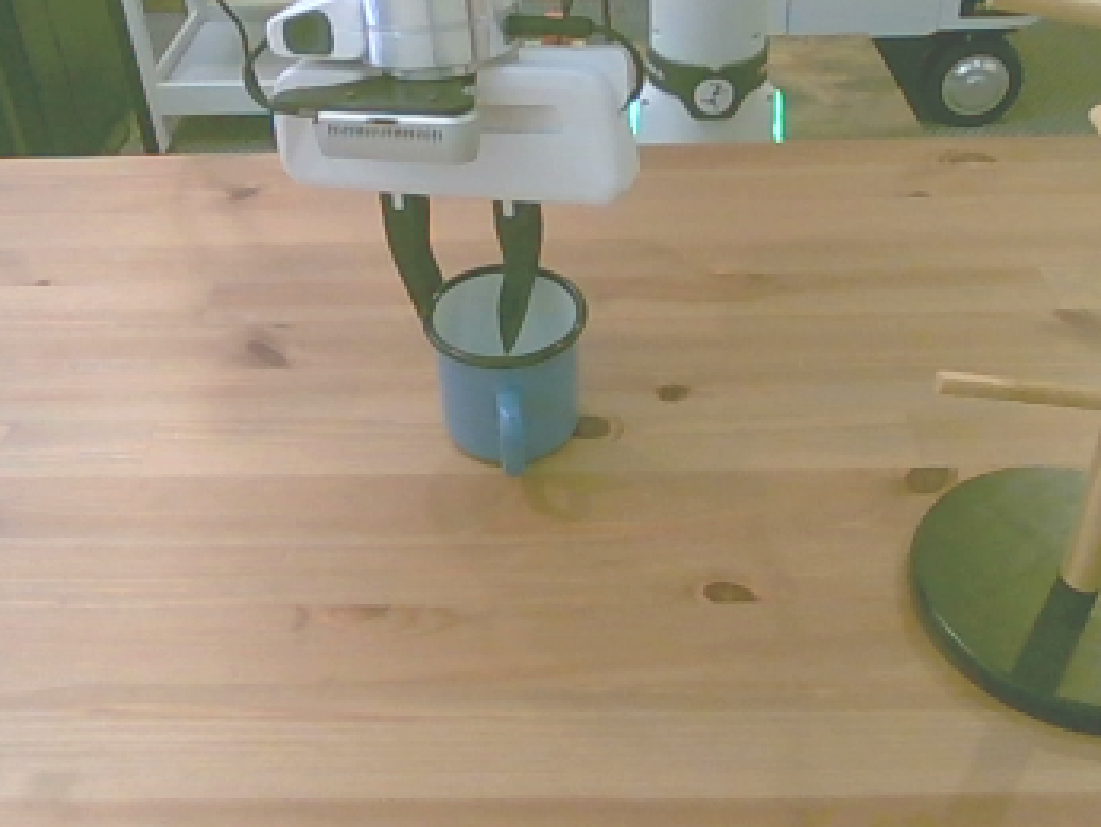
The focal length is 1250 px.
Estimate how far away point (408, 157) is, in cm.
67.0
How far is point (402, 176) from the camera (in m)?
0.677
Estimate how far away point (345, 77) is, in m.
0.653
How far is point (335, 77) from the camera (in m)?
0.656
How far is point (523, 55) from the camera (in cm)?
62.7
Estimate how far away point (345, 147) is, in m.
0.682
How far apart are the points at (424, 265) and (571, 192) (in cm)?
11.6
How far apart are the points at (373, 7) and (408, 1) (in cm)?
2.0
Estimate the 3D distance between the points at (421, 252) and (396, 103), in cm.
9.4
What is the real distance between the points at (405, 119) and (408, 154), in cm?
2.0
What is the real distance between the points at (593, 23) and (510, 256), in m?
0.140
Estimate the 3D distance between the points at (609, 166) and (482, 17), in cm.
9.8
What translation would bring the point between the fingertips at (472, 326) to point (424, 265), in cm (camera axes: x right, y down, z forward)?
-2.7, -3.5, -1.0
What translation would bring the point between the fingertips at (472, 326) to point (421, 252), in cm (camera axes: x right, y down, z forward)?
-2.8, -4.3, -1.5
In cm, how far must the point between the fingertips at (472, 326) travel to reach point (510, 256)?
6.5
